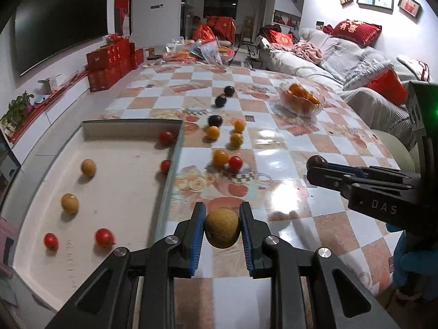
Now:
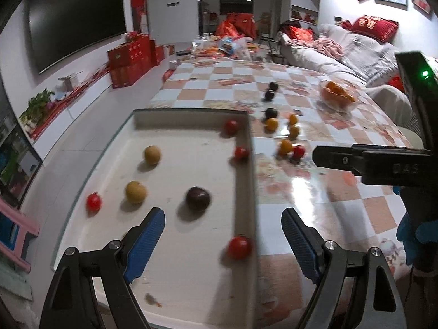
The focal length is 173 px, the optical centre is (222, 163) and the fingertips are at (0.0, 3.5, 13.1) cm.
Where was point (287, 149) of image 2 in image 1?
[222, 160]
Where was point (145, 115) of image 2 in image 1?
[91, 126]
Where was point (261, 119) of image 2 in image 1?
[204, 128]
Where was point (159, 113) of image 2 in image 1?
[102, 124]
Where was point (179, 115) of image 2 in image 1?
[120, 126]
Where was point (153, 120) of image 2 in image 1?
[99, 131]
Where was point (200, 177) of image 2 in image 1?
[124, 192]
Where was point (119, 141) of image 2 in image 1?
[67, 153]
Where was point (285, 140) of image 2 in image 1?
[221, 151]
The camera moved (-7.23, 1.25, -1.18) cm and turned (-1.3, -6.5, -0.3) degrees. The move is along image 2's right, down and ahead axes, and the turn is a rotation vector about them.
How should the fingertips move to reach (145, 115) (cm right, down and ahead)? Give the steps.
In image 1: (91, 126)
Lens distortion: too large to triangulate
Estimated depth ≈ 28.1 cm
Right of the camera ≈ -13.9 cm
Down from the camera ≈ -8.6 cm
Offset = (right, down, depth) - fingertips = (-13.9, -8.6, 28.1) - (0.0, 3.5, 13.1) = (-13.9, -12.1, 15.0) cm
Between the fingers? no
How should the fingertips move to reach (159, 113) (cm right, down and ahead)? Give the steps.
In image 1: (102, 124)
Lens distortion: too large to triangulate
Estimated depth ≈ 28.0 cm
Right of the camera ≈ -11.2 cm
Down from the camera ≈ -8.7 cm
Offset = (right, down, depth) - fingertips = (-11.2, -8.7, 28.0) - (0.0, 3.5, 13.1) = (-11.2, -12.2, 14.9) cm
Between the fingers? no
